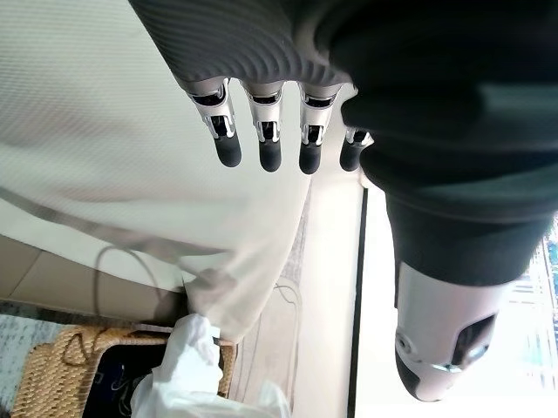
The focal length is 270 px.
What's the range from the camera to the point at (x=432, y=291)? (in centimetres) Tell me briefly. Relative to the camera, the point at (x=432, y=291) sits at a depth of 7.4 centimetres.
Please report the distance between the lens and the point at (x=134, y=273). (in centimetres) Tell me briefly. The depth of the point at (x=134, y=273) is 39.0 centimetres.
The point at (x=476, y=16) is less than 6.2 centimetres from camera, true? yes
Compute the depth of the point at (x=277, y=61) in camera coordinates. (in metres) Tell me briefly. In this image, the depth of the point at (x=277, y=61) is roughly 0.077 metres.
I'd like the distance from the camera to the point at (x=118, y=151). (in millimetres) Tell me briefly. The point at (x=118, y=151) has a depth from the camera of 247 millimetres.
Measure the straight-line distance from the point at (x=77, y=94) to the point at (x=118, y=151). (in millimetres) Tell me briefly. As the crow flies, the point at (x=77, y=94) to the point at (x=118, y=151) is 53 millimetres.
